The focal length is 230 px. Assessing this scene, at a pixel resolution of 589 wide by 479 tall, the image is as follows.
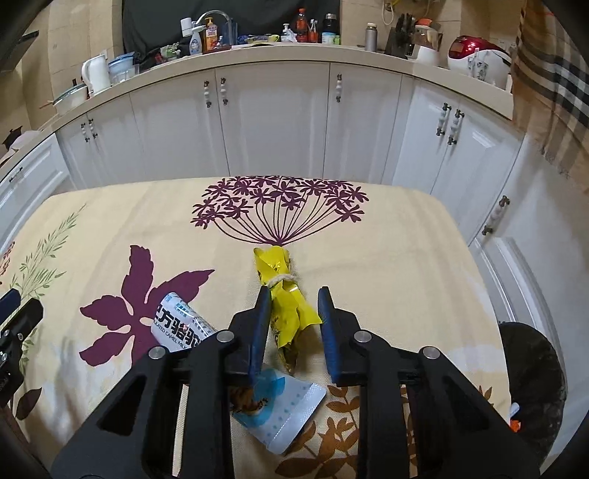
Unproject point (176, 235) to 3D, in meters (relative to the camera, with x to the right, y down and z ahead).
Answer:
(-0.107, -0.002, 0.185)

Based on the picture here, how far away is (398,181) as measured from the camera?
96.5 centimetres

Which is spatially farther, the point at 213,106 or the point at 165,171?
the point at 165,171

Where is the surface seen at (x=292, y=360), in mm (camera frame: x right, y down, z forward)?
(-2, 67, 110)

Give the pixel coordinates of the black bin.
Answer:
[530,372]

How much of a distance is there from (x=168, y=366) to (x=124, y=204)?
0.249m

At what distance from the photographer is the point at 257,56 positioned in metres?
0.615

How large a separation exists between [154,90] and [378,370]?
1.092 meters

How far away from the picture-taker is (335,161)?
975 millimetres

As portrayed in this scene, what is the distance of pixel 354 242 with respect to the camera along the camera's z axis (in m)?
0.177

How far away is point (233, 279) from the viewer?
155mm

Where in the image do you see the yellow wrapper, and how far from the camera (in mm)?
(285, 295), 121 mm

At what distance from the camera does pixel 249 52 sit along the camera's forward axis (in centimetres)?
59.8

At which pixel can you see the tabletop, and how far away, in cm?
(387,236), 18.1 cm

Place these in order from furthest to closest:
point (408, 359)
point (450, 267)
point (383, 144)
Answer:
point (383, 144), point (450, 267), point (408, 359)

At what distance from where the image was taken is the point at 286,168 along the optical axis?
1002mm

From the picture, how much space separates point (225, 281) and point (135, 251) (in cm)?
10.1

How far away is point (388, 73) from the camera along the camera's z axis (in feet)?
2.151

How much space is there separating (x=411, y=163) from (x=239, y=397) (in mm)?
966

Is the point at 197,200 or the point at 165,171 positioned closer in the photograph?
the point at 197,200
